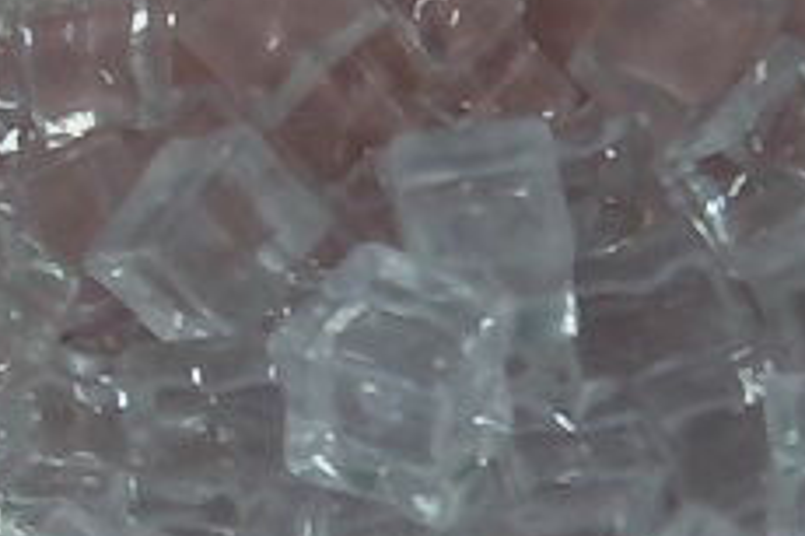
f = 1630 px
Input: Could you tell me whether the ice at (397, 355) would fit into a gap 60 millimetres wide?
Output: Yes.
